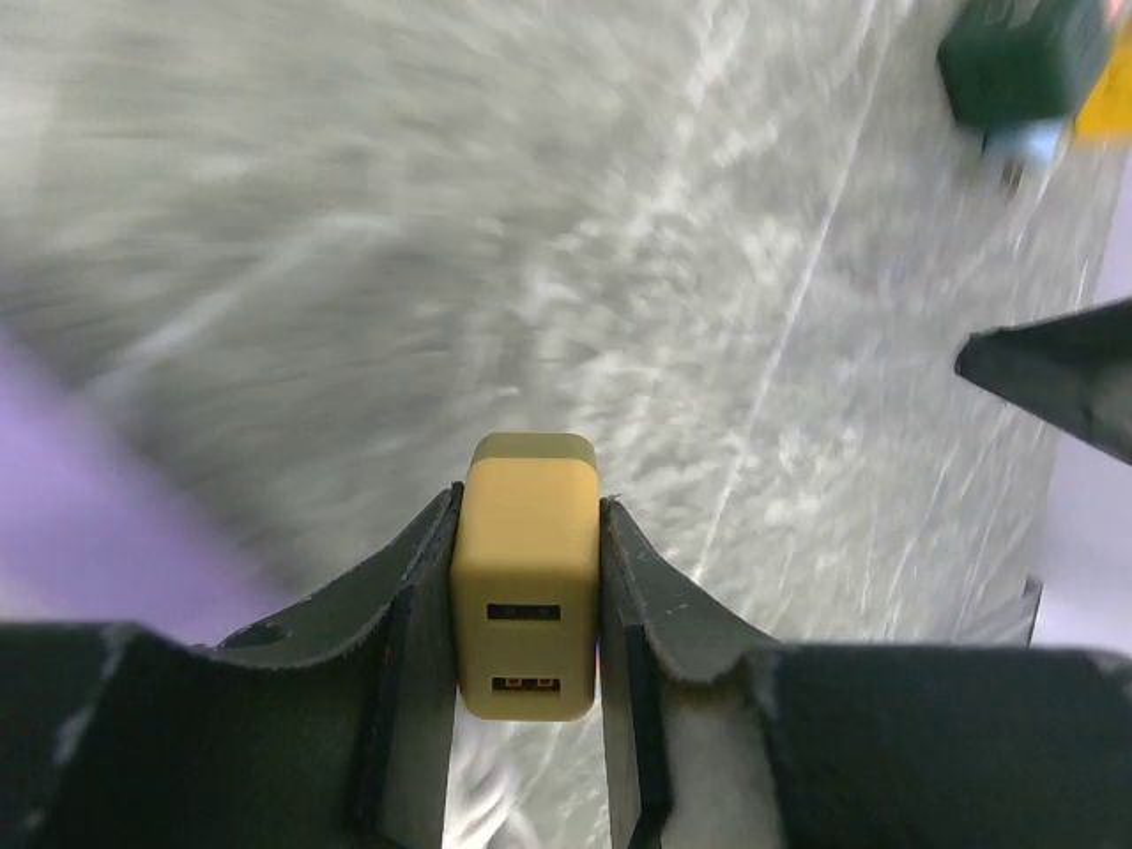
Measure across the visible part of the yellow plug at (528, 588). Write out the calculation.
True span ≈ 2.0 cm
Edge pixels: (451, 588), (596, 588)
Apparent span = 596 − 451 = 145 px
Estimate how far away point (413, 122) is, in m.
0.20
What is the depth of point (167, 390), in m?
0.18
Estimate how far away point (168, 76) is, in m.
0.17
